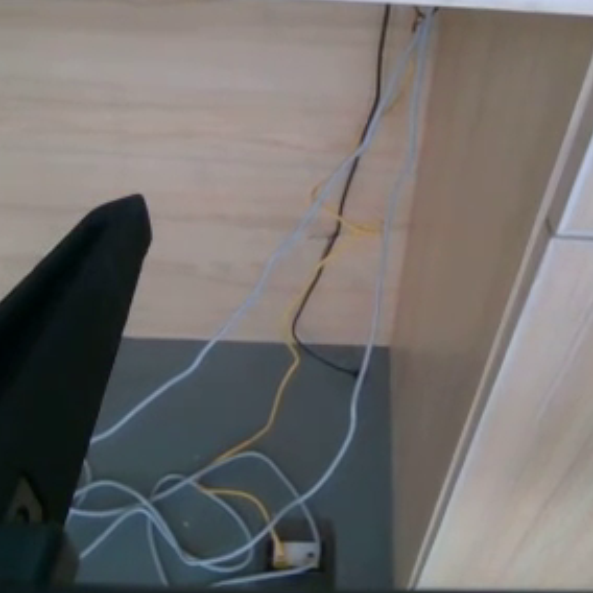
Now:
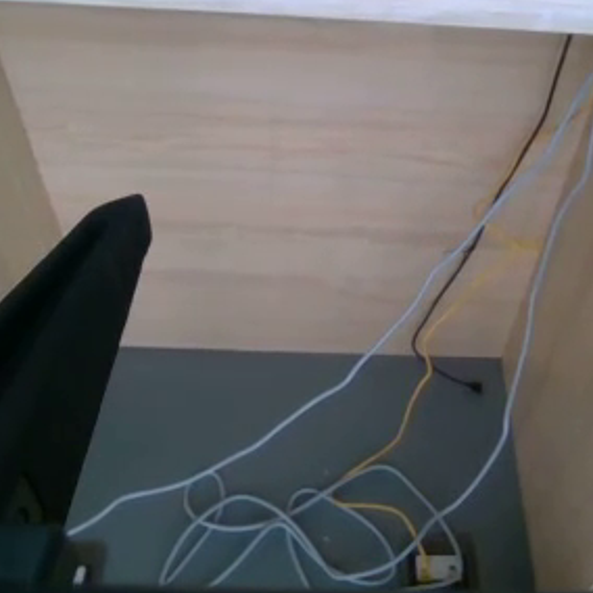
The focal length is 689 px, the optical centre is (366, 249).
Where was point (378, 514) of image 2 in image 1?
[238, 500]
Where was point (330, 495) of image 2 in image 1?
[196, 481]
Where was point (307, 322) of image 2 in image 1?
[187, 307]
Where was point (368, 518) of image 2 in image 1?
[230, 504]
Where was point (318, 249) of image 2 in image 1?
[181, 233]
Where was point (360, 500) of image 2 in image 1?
[224, 486]
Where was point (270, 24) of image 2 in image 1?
[84, 3]
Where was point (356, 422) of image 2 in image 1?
[229, 408]
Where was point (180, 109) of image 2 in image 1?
[14, 90]
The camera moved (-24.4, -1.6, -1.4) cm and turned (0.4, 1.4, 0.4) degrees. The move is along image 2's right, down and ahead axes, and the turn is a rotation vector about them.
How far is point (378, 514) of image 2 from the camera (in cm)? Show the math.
In image 1: (238, 500)
Lens distortion: small
With the camera's turn undone = (238, 500) rotated by (-0.4, -1.4, -0.4) degrees = (222, 508)
Shift in x = 222 - 378 = -156 px
Pixels from centre = 222 - 366 = -144 px
Depth = (focal length * move right - pixels from centre * move ahead) / shift = (689 * (-24.4) - (-144) * (-1.4)) / (-156) = (-16811.6 - 201.6) / (-156) = -17013.2 / (-156) = 109.1 cm
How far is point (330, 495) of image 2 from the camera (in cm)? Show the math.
In image 1: (196, 481)
Lens distortion: small
With the camera's turn undone = (196, 481) rotated by (-0.4, -1.4, -0.4) degrees = (179, 489)
Shift in x = 179 - 330 = -151 px
Pixels from centre = 179 - 366 = -187 px
Depth = (focal length * move right - pixels from centre * move ahead) / shift = (689 * (-24.4) - (-187) * (-1.4)) / (-151) = (-16811.6 - 261.8) / (-151) = -17073.4 / (-151) = 113.1 cm
